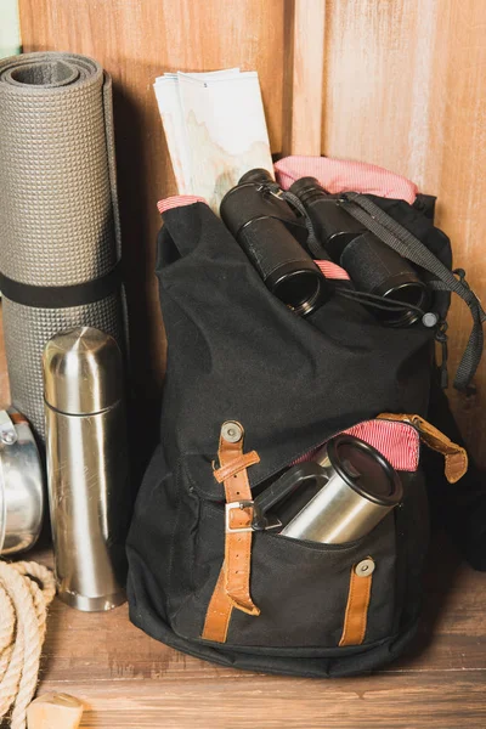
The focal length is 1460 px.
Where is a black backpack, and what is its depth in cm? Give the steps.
Location: (281, 428)
Edges: (270, 672), (354, 195)
Span in pixels = √((354 - 270)² + (672 - 195)²) = 484 px
True span ≈ 42.2 cm
Depth = focal length · true span / span in pixels = 1460 · 42.2 / 484 = 127.3 cm
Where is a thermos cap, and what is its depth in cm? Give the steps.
Location: (82, 372)
Edges: (80, 414), (84, 327)
Span in pixels = √((84 - 80)² + (414 - 327)²) = 87 px
True span ≈ 7.8 cm
Depth = focal length · true span / span in pixels = 1460 · 7.8 / 87 = 130.9 cm
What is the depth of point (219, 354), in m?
1.261
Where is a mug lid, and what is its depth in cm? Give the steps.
Location: (365, 470)
Edges: (331, 440), (399, 501)
Span in pixels = √((399 - 331)² + (501 - 440)²) = 91 px
True span ≈ 7.6 cm
Depth = focal length · true span / span in pixels = 1460 · 7.6 / 91 = 121.9 cm
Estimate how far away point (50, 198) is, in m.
1.360
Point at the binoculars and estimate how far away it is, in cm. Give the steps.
Location: (334, 244)
Edges: (225, 196), (424, 308)
Span in pixels = √((424 - 225)² + (308 - 196)²) = 228 px
True span ≈ 20.6 cm
Depth = focal length · true span / span in pixels = 1460 · 20.6 / 228 = 131.9 cm
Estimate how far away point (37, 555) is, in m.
1.476
